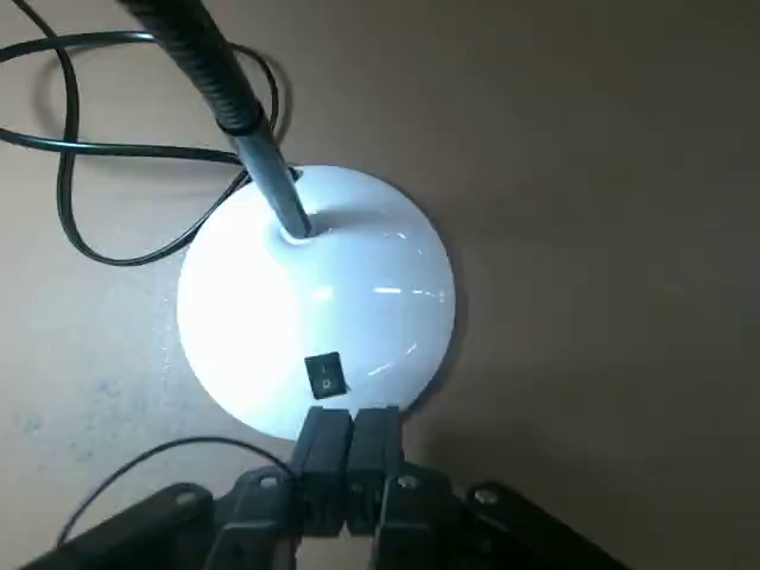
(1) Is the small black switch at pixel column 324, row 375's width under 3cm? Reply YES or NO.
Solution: YES
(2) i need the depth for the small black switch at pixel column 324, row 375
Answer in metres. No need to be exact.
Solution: about 0.21m
